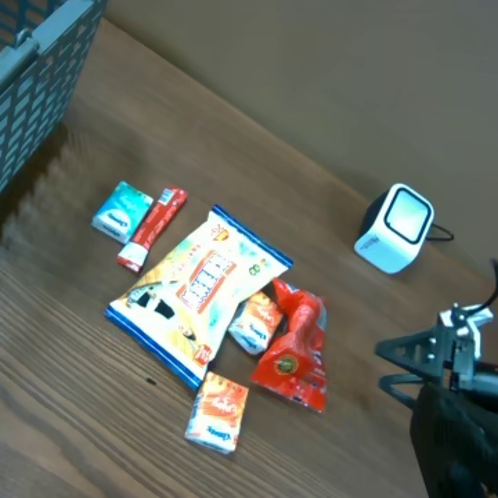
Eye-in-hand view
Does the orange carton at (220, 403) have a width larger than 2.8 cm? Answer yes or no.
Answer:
Yes.
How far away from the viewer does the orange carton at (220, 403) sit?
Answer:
50.0 cm.
